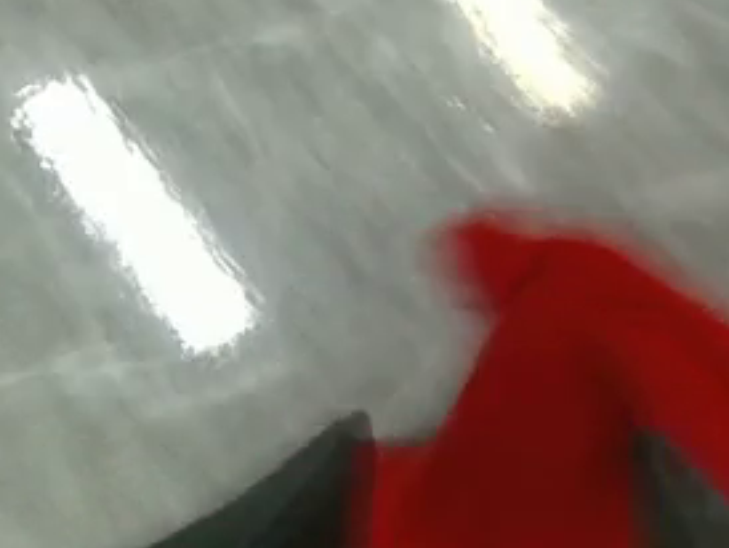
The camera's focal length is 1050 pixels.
How far from the camera would you say the spot at pixel x=419, y=62 is? Round it.
About 25 centimetres

What's the range from the camera to the spot at pixel x=538, y=488? Round it.
About 25 centimetres

Work out how far the spot at pixel x=477, y=536 is from the spot at pixel x=275, y=70. Round it.
About 12 centimetres

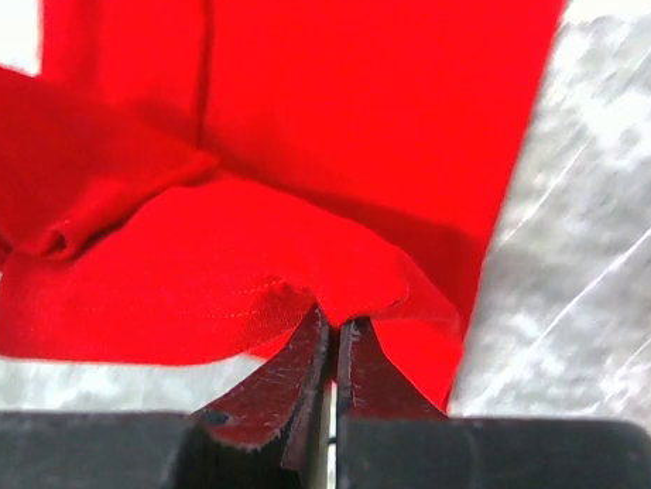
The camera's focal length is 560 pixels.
How far from the camera would you say the spot at pixel x=33, y=2 is? Round it.
About 26 centimetres

What's the range from the camera to the spot at pixel x=112, y=17? Round it.
About 24 centimetres

Work out how far the spot at pixel x=349, y=23 is from the spot at pixel x=33, y=2. Round it.
About 15 centimetres

